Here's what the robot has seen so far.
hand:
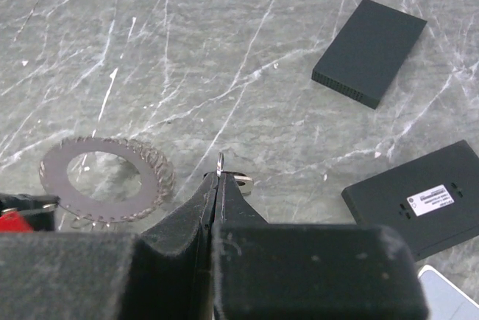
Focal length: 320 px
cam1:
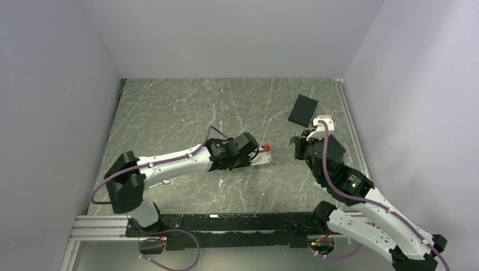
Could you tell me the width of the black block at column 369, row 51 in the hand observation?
Approximately 0.100 m
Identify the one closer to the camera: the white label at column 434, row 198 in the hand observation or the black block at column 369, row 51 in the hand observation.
The white label
